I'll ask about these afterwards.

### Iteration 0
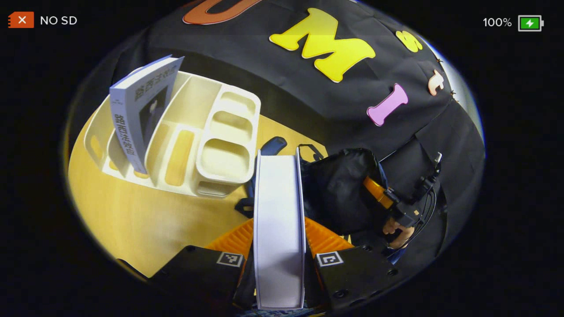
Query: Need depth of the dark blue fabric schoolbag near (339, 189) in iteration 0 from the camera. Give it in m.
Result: Looks like 0.387 m.

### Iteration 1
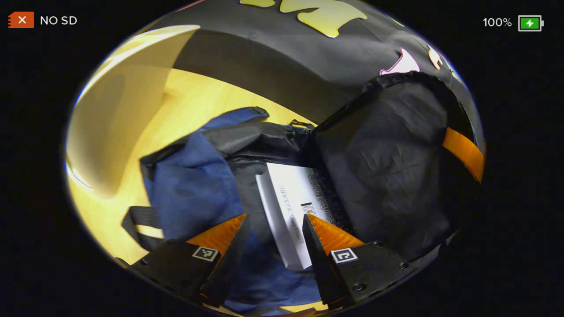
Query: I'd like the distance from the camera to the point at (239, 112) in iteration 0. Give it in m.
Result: I'd estimate 0.279 m.
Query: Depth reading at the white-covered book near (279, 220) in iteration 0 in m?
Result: That's 0.102 m.
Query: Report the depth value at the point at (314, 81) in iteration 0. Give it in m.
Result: About 0.468 m from the camera.
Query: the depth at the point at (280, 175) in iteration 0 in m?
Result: 0.124 m or so.
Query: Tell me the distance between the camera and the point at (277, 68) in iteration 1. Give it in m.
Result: Depth: 0.330 m.
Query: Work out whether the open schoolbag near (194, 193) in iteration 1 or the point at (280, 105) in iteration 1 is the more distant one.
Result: The point at (280, 105) in iteration 1 is the farther one.
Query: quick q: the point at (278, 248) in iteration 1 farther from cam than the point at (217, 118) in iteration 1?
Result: no
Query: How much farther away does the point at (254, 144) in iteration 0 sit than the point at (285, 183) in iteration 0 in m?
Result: The gap is 0.150 m.
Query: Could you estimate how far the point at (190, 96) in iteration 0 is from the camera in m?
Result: 0.251 m or so.
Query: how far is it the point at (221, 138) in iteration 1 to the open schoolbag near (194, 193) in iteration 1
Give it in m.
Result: Roughly 0.077 m.
